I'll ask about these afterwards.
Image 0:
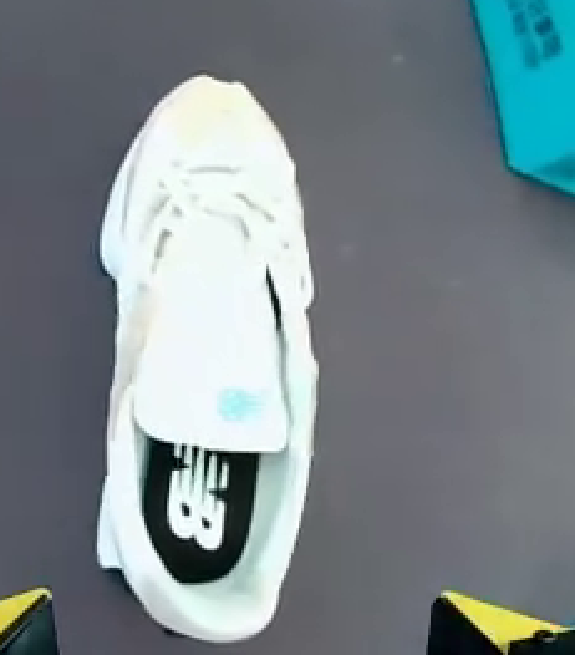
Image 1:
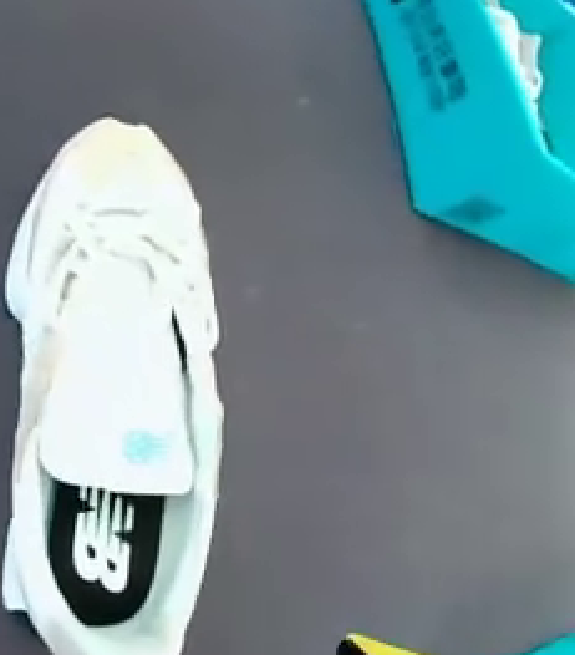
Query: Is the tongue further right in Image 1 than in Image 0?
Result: no
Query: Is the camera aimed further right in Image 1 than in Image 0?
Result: yes
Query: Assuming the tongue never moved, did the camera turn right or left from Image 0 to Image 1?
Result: right
